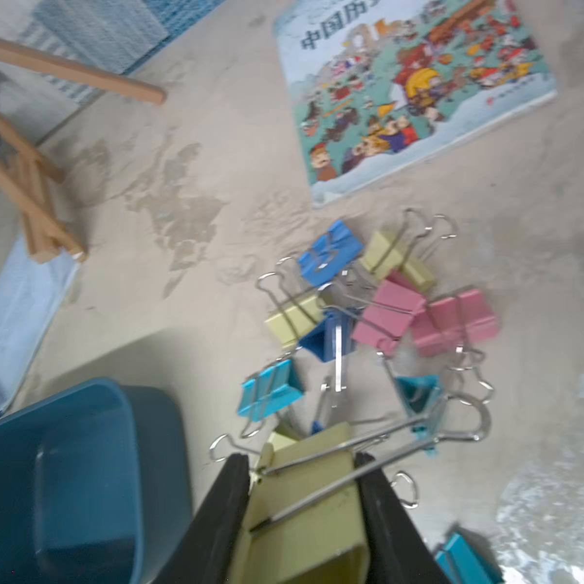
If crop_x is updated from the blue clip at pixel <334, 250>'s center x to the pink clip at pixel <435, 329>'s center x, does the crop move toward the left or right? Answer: right
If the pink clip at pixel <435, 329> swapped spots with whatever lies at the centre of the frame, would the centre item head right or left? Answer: right
